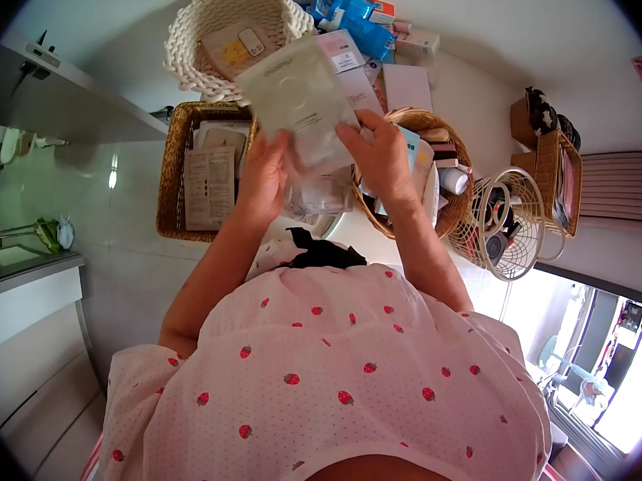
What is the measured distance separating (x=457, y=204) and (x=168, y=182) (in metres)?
0.562

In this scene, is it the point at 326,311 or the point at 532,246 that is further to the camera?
the point at 532,246

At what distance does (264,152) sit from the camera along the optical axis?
0.265 metres

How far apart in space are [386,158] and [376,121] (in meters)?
0.042

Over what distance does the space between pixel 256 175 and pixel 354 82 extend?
311mm

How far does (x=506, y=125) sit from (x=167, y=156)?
0.841 metres

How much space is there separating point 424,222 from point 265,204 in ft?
0.590

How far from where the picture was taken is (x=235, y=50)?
1.240 feet

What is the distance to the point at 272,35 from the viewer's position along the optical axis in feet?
1.258

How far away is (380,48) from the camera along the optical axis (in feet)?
1.230

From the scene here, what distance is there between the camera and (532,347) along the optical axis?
209.4 cm

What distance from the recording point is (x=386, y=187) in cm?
24.6

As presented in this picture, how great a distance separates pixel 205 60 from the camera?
1.310 ft

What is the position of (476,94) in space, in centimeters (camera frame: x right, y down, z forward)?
(41.9, -38.9, 47.7)

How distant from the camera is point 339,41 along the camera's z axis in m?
0.363

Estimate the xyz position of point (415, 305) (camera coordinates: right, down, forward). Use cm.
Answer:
(8.9, 6.2, 21.8)

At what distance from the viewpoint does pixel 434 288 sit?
0.878ft

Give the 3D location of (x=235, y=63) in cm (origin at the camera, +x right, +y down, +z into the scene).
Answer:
(-17.7, -36.6, 39.0)

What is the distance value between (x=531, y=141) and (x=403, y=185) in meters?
0.596
